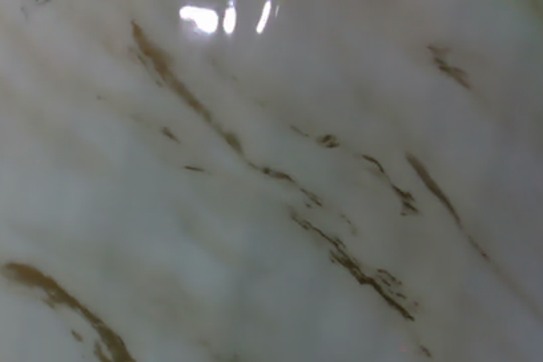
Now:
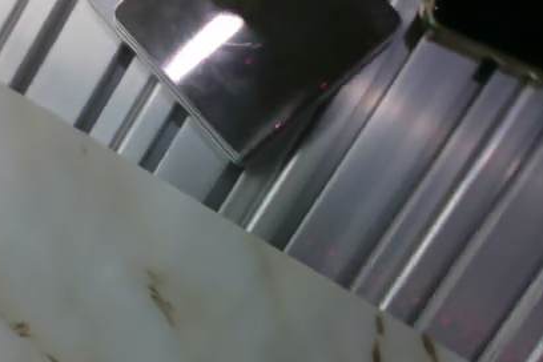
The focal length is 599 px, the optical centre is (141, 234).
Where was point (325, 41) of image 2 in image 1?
out of view
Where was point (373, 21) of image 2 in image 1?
out of view
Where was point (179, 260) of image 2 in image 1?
[453, 25]
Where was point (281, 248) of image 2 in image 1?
out of view
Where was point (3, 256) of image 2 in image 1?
[290, 80]
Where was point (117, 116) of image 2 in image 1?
out of view
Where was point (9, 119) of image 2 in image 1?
out of view
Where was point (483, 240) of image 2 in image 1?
out of view
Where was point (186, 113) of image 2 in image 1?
out of view
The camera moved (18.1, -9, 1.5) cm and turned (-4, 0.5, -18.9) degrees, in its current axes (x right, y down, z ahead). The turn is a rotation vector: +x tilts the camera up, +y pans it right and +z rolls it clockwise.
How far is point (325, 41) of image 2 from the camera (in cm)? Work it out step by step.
Match in image 1: out of view, so can't triangulate
Depth by eye ≈ 28.9 cm
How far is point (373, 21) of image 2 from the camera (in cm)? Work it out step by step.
Match in image 1: out of view, so can't triangulate
Depth by eye ≈ 28.8 cm
